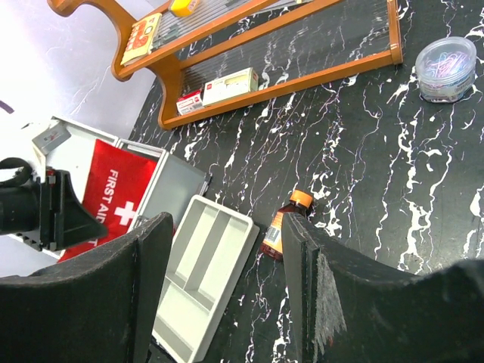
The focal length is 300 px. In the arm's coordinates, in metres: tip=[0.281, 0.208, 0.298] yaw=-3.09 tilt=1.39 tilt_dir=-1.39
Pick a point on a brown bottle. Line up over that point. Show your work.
Brown bottle: at (299, 200)
Where the gripper would land: (367, 283)
Gap right in the picture ≈ -0.059 m
Gap up in the picture ≈ 0.111 m
Picture right, in the arm's axes = (cos(yaw), sin(yaw)) = (cos(-3.09), sin(-3.09)) = (-0.999, -0.052)
Picture up, in the arm's axes = (-sin(yaw), cos(yaw)) = (0.052, -0.999)
Move = gap right × picture right + gap up × picture up = -0.059 × (-0.999, -0.052) + 0.111 × (0.052, -0.999) = (0.065, -0.108) m
New position = tip + move = (0.281, 0.208) + (0.065, -0.108) = (0.346, 0.100) m
Distance to move = √(0.065² + (-0.108)²) = 0.126 m
Lined up before the move (within 0.02 m)? 0.126 ≥ 0.02, so no
